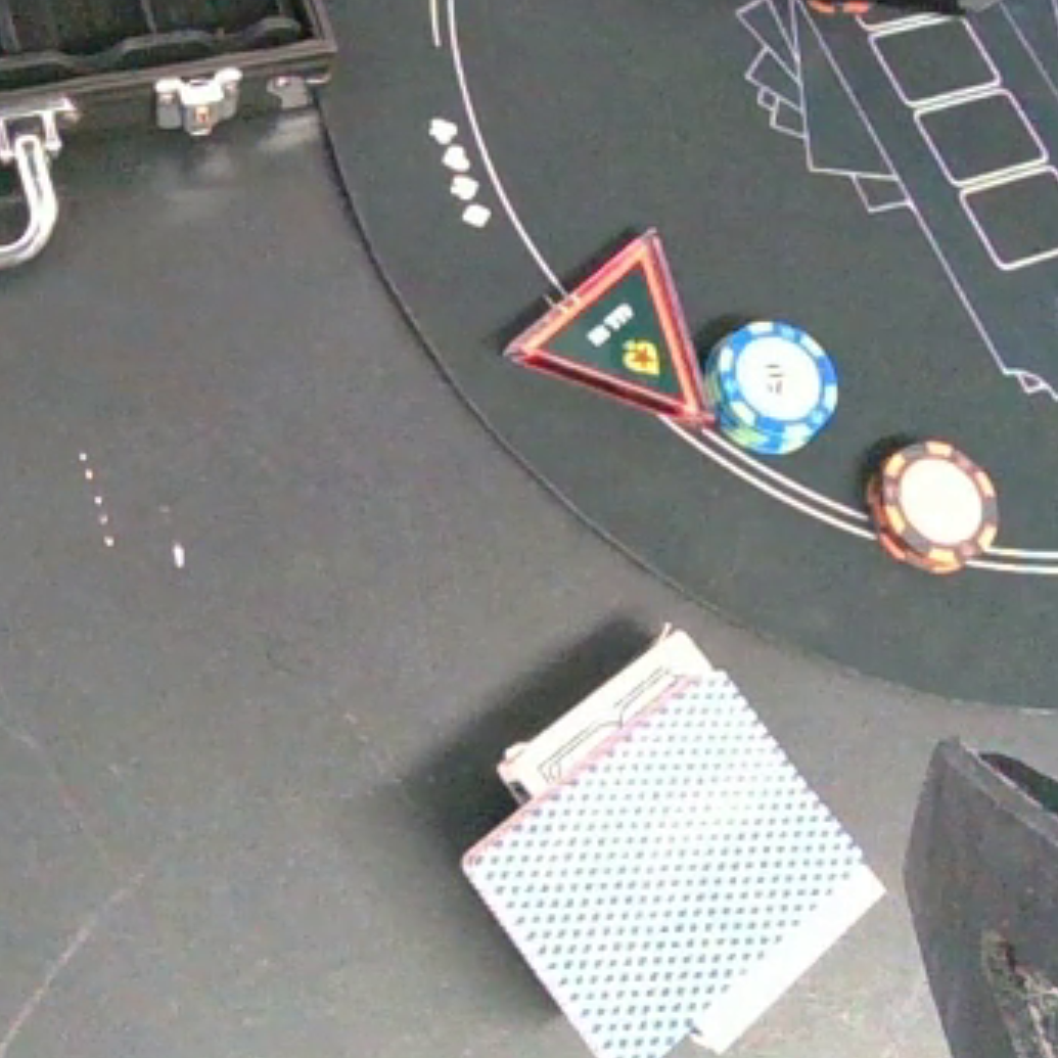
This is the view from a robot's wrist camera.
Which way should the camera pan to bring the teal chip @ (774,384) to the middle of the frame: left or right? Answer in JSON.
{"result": "right"}
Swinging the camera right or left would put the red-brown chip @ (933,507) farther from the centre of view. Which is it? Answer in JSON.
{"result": "left"}
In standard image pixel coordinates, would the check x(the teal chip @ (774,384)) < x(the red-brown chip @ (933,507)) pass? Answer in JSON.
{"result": "yes"}
